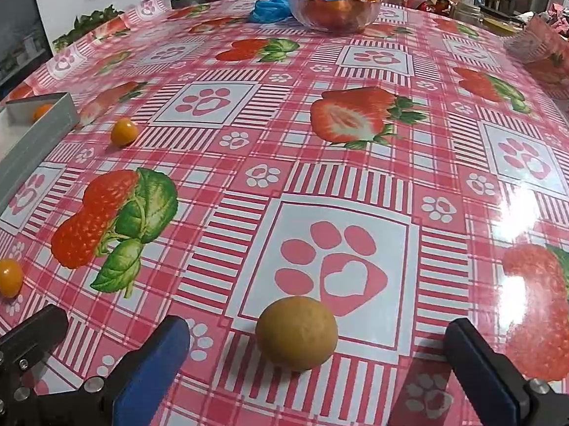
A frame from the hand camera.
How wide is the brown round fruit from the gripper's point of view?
Around 1.1 in, I'd say.
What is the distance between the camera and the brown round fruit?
The camera is 3.5 in from the brown round fruit.
